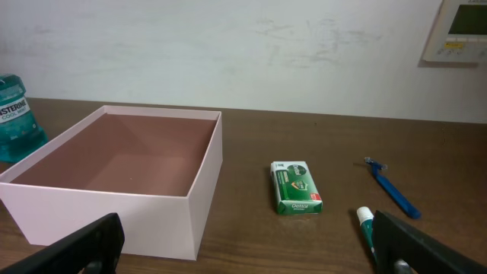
Is the toothbrush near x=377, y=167 left or right of the robot hand? Tell me briefly. The toothbrush? right.
Horizontally speaking, is the green soap pack right of the tool tip? Yes.
Project the fingertip-to-toothbrush vector onto the approach axis: how long is it? Use cm. Tell me briefly. 27.8 centimetres forward.
